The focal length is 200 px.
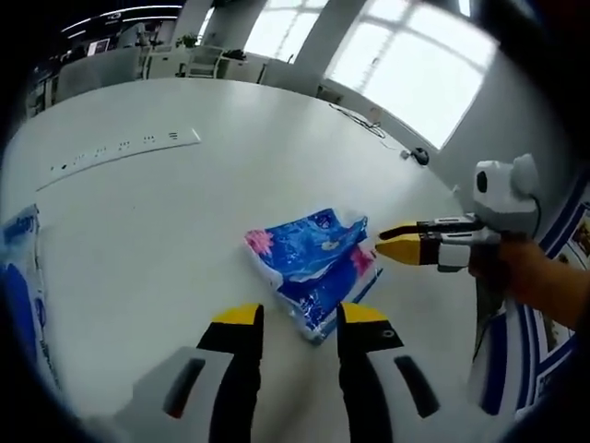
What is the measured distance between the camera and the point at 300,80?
1.206m

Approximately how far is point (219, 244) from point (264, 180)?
4.62 inches

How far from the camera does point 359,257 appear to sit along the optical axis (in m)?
0.209

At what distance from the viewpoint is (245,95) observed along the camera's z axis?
53.2 cm

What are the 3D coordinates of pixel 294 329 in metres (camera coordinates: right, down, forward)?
(-0.005, 0.087, 0.136)

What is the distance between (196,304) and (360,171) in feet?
1.361

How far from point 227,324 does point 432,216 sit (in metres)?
0.578

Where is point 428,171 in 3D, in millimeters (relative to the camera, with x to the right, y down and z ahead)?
(885, -333, 1105)

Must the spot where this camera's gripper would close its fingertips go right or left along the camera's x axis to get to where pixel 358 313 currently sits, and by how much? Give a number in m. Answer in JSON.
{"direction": "right", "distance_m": 0.036}

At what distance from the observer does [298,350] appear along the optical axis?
0.407 feet

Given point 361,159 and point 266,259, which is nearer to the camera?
point 266,259

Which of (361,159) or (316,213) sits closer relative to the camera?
(316,213)

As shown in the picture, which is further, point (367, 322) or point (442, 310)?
point (442, 310)

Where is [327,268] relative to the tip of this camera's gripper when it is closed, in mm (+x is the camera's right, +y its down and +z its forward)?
(25, -10, 33)

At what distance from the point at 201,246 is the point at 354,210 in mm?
222

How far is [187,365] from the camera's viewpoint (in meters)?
0.048

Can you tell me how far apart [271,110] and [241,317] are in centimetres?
54.8

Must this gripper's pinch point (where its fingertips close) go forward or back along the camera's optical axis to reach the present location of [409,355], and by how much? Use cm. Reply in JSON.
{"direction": "back", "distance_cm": 6.9}

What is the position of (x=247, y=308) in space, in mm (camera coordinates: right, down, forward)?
(-30, 51, 101)

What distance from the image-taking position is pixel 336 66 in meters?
1.958

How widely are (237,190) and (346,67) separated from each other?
2622 millimetres

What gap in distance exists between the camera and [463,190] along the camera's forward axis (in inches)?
57.02

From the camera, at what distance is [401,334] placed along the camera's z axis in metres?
0.166

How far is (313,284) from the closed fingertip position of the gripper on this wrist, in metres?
0.031

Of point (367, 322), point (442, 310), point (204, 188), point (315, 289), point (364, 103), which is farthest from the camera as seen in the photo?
point (364, 103)

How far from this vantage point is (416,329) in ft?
0.581

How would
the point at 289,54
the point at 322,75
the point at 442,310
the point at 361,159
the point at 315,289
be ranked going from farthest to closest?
1. the point at 289,54
2. the point at 322,75
3. the point at 361,159
4. the point at 442,310
5. the point at 315,289
